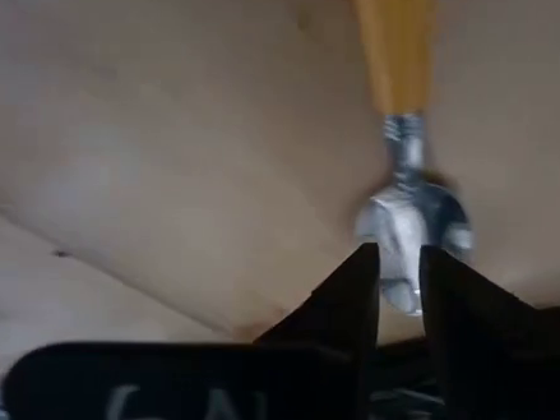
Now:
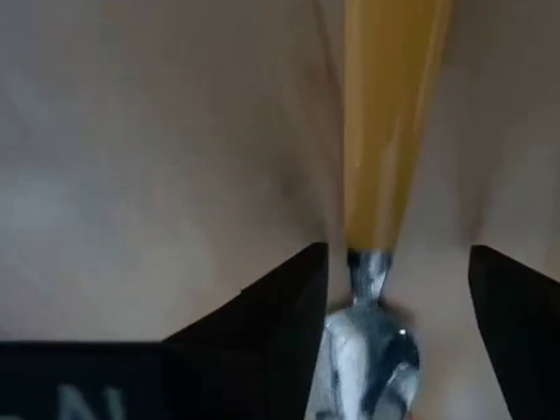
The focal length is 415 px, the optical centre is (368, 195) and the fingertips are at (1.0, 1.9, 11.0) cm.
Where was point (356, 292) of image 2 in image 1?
[396, 165]
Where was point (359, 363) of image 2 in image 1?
[415, 231]
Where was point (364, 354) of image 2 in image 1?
[418, 221]
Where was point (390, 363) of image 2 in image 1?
[443, 222]
